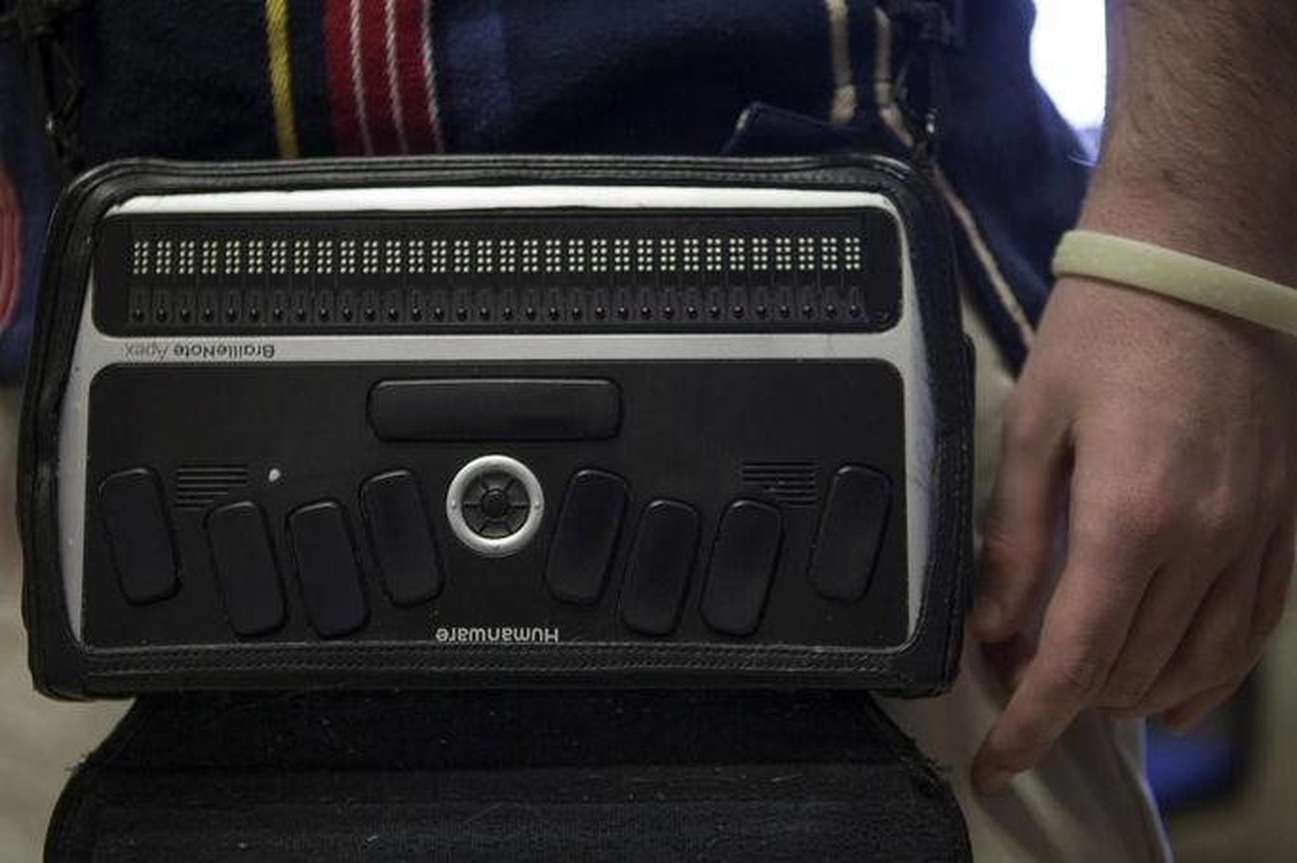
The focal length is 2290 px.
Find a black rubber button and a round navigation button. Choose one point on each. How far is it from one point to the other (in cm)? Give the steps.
Black rubber button: pixel (495, 409), depth ≈ 64.0 cm
Round navigation button: pixel (495, 506), depth ≈ 63.8 cm
Gap across the image ≈ 2.7 cm
Depth gap = 64.0 - 63.8 = 0.2 cm
Total distance = √(gap across the image² + depth gap²) = √(2.7² + 0.2²) = 2.7 cm
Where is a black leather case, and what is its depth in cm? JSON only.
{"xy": [598, 415], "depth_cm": 64.0}
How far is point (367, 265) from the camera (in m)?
0.646
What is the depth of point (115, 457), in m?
0.643
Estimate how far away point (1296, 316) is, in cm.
62.8
